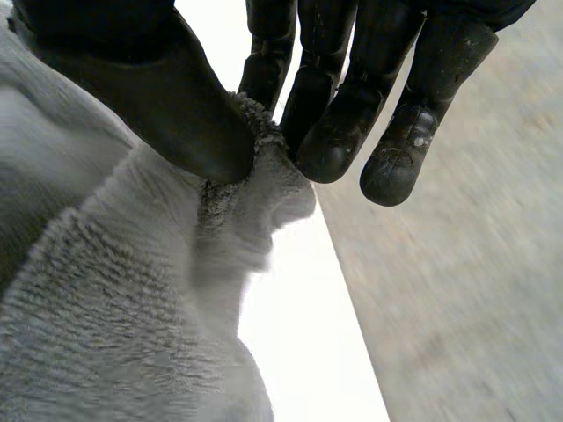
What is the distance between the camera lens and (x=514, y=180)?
562mm

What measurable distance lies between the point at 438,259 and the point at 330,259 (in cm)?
18.1

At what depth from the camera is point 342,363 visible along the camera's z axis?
0.47 m

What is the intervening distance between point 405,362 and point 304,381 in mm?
254

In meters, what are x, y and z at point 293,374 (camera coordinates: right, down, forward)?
(0.016, 0.180, 0.372)

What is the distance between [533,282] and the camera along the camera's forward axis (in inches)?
19.93

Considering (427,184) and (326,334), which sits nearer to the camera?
(326,334)

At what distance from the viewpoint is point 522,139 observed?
576 mm

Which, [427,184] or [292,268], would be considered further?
[427,184]

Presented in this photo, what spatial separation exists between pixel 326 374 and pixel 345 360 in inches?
2.78

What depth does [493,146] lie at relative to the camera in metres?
0.59

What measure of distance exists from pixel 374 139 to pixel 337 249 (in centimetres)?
24.1

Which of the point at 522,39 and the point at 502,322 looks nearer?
the point at 502,322

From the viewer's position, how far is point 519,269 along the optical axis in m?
0.52

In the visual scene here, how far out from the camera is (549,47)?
0.60 meters

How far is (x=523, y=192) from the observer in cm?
55.0

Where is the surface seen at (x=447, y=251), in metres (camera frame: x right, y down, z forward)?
(0.284, 0.072, 0.580)
